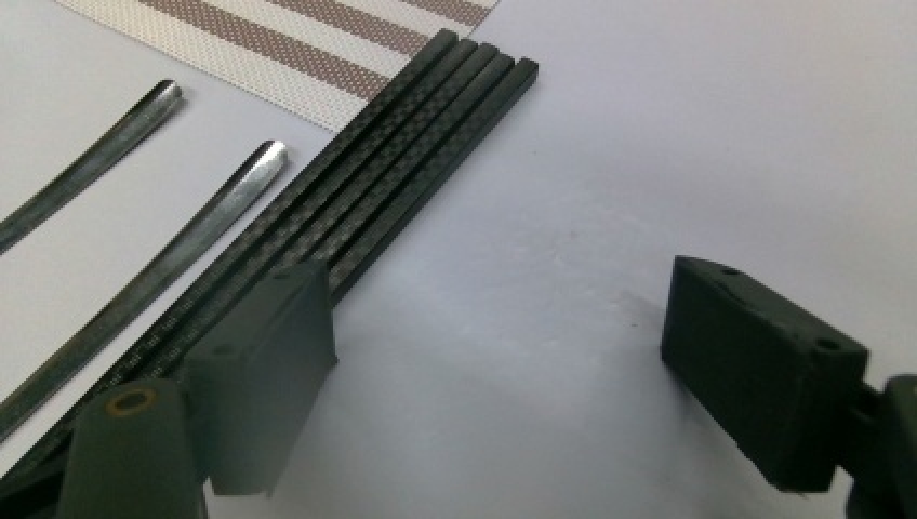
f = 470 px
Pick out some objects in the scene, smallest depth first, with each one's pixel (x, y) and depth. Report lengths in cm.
1. shiny metal utensil: [254, 176]; 12.3 cm
2. shiny metal utensil: [143, 117]; 13.3 cm
3. striped woven placemat: [321, 61]; 14.8 cm

